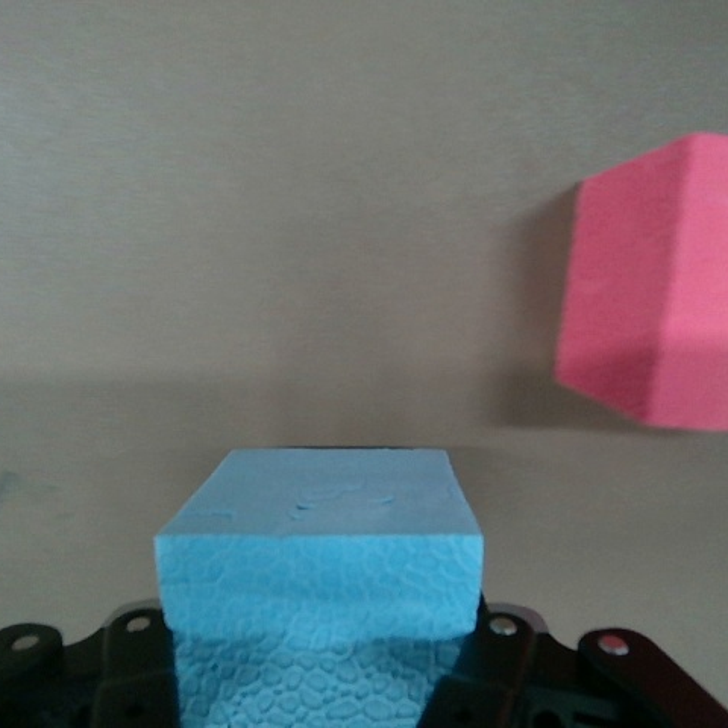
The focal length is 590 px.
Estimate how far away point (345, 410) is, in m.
0.179
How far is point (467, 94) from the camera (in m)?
0.166
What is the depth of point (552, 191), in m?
0.172
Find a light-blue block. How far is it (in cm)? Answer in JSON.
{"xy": [322, 569], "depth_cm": 10.4}
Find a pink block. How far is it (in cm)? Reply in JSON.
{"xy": [709, 304], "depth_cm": 12.1}
